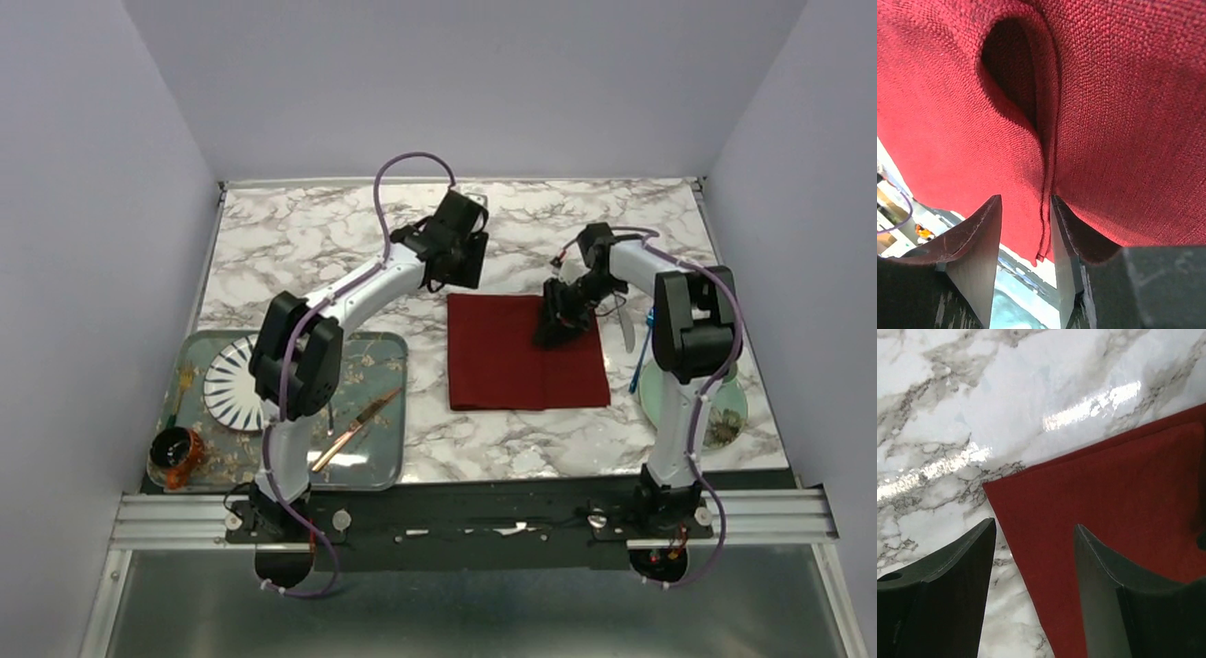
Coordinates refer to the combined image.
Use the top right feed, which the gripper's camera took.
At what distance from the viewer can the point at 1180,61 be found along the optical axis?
63 millimetres

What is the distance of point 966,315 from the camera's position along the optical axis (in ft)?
0.240

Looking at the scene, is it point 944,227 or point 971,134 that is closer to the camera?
point 971,134

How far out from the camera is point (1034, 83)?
0.096 metres

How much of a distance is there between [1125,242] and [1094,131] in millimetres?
77

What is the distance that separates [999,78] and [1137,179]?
0.066 m

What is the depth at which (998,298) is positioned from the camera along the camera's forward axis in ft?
3.444

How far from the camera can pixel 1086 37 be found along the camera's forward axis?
0.071 m

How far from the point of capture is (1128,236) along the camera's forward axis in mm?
141

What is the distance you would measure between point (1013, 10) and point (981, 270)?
7.9 centimetres

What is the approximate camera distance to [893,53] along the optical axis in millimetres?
133

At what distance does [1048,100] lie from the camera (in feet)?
0.321

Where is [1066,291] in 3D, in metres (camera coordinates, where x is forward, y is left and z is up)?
(0.068, -0.006, -0.032)

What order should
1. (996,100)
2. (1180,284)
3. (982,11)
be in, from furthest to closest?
(996,100)
(982,11)
(1180,284)

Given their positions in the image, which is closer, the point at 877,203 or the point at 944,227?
the point at 944,227

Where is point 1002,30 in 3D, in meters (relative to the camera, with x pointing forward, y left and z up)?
(0.086, 0.013, 0.043)

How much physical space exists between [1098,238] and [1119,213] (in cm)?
4.8
